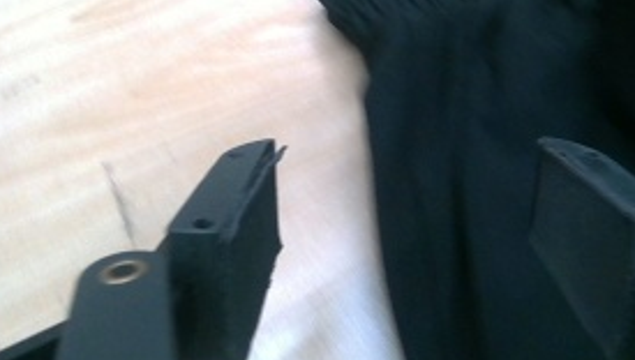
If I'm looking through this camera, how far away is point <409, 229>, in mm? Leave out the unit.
149

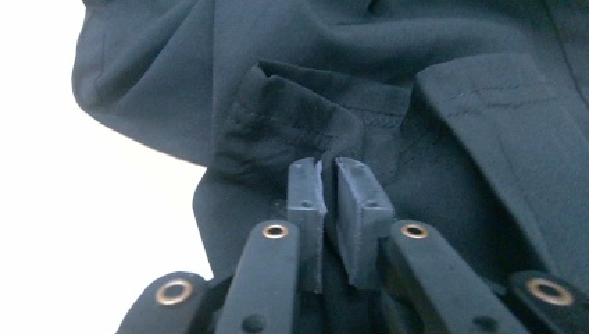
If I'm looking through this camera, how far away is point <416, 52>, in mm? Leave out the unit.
138

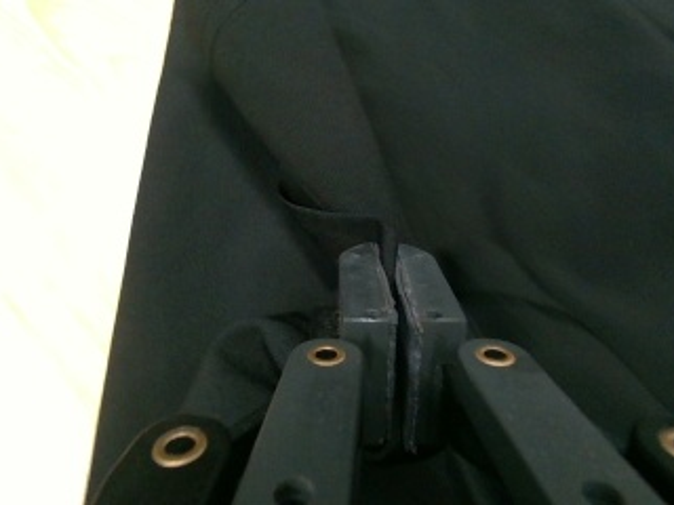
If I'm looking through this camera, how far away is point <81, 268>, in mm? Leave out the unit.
153

